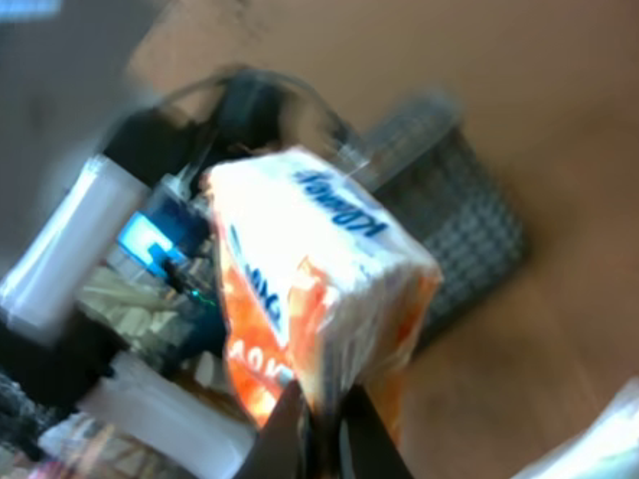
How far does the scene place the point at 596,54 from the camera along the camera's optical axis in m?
0.838

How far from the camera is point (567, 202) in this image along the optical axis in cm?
67.6

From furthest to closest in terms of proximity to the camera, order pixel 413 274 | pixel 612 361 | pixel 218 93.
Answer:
pixel 612 361
pixel 218 93
pixel 413 274

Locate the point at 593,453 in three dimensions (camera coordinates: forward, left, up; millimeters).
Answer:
(390, -234, -182)

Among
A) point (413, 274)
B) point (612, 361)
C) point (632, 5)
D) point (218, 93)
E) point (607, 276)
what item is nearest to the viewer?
point (413, 274)

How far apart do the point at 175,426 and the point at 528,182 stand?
2.183ft

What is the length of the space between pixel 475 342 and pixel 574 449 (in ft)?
0.851

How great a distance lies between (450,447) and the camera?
567 millimetres

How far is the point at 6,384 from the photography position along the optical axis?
1.493 ft

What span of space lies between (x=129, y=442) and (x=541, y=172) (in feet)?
2.377

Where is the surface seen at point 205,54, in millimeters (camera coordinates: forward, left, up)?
(913, 221, 362)

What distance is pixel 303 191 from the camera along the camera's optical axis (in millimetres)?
106

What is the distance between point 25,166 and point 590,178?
2.303 m

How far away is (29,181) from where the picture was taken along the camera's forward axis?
7.154 feet

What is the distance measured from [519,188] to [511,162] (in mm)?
105

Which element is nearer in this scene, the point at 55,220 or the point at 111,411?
the point at 55,220

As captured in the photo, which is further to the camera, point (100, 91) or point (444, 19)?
point (100, 91)

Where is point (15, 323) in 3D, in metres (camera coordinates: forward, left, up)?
(0.446, 0.285, -0.079)

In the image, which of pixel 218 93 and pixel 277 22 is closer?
pixel 218 93

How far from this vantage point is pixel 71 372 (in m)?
0.468

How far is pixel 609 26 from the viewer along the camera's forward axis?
0.811 meters

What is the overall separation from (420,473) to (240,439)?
0.231 m

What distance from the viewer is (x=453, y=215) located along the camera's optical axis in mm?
658
